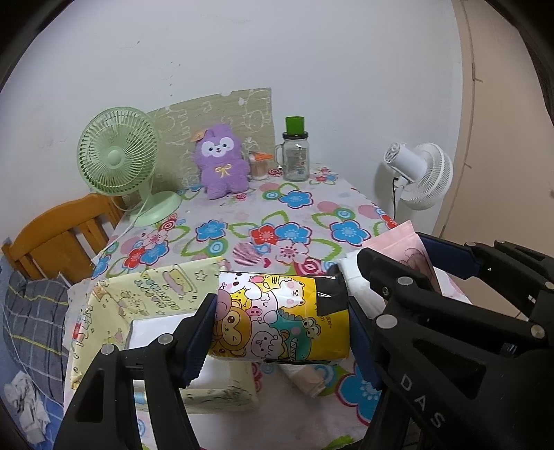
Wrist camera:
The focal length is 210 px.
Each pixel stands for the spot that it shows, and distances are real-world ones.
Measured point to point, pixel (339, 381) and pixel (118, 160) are 54.4 centimetres apart.
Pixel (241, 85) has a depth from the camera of 50.3 centimetres.
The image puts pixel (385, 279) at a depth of 9.2 centimetres.
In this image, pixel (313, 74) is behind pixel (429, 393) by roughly 49.4 centimetres.
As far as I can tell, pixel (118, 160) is 33.2 centimetres from the camera.
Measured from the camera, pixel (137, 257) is 39.2 centimetres away.
